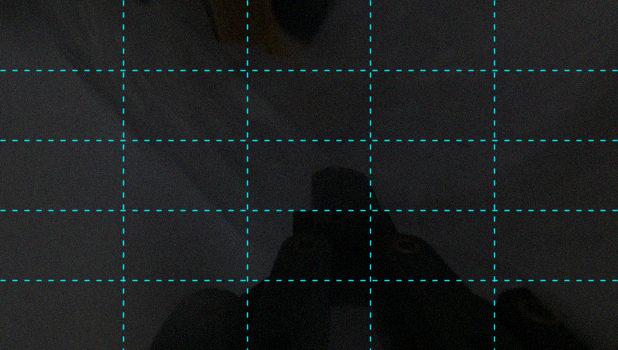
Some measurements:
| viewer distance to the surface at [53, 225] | 13.5 cm |
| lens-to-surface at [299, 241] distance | 7.1 cm |
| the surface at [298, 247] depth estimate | 6.9 cm |
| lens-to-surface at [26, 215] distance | 13.8 cm |
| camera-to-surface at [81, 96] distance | 18.5 cm |
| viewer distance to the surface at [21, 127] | 16.9 cm |
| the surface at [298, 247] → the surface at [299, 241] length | 0.2 cm |
